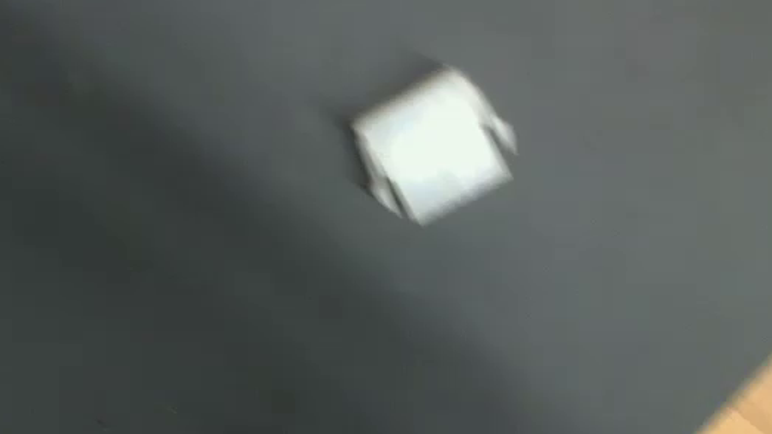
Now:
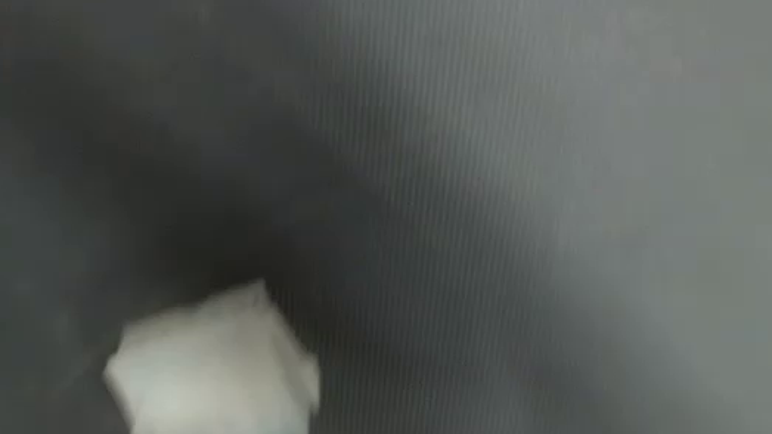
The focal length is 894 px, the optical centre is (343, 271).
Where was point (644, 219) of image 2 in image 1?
out of view
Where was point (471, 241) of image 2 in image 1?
[607, 10]
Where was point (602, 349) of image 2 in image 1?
[711, 88]
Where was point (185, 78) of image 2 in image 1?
out of view
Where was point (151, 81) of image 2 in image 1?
out of view
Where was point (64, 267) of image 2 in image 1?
[312, 68]
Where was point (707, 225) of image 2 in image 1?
out of view
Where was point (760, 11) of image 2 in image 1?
out of view
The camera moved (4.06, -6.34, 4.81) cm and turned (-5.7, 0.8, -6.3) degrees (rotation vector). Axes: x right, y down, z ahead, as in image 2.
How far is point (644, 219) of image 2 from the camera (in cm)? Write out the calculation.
Same point in image 1: out of view, so can't triangulate
Depth ≈ 13.8 cm
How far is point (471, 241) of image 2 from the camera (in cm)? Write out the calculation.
Same point in image 1: (607, 10)
Lens distortion: small
Corrected for the turn = (607, 10) rotated by (5.7, -0.8, 6.3) degrees = (635, -57)
Parallax in y = -57 - 241 = -298 px
Pixels from centre = -57 - 271 = -328 px
Depth = (focal length · move down - pixels from centre · move ahead) / parallax = (894 · (-6.34) - (-328) · 4.81) / (-298) = (-5667.96 - (-1577.68)) / (-298) = -4090.28 / (-298) = 13.7 cm
